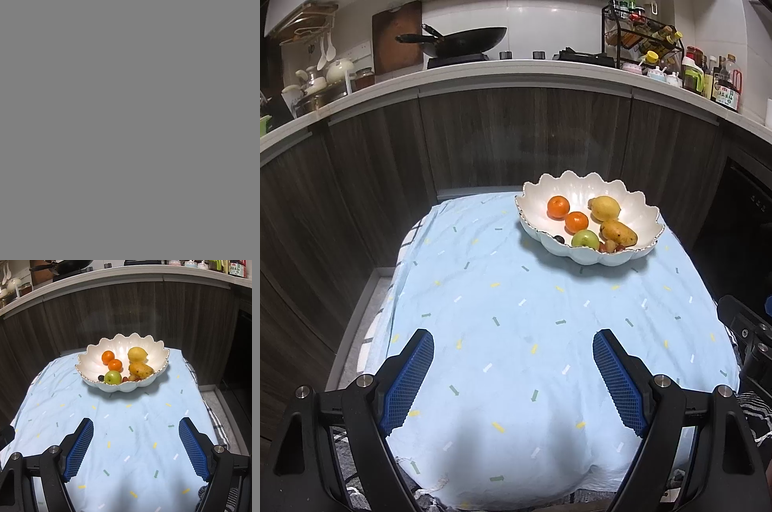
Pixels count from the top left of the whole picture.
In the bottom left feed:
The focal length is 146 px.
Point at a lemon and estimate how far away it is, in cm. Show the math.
Position in the image: (137, 354)
Edge pixels: (127, 354), (147, 354)
Apparent span = 147 − 127 = 20 px
Physical span ≈ 6.3 cm
Depth = focal length × physical span / apparent span = 146 × 6.3 / 20 = 46.0 cm
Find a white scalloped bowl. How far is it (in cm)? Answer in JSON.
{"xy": [91, 365], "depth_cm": 47.6}
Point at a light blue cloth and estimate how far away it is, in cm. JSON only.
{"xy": [124, 426], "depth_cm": 31.7}
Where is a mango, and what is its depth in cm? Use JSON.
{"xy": [140, 370], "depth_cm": 41.1}
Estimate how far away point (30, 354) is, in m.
0.74
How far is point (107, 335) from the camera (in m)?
0.70
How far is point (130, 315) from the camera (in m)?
0.64
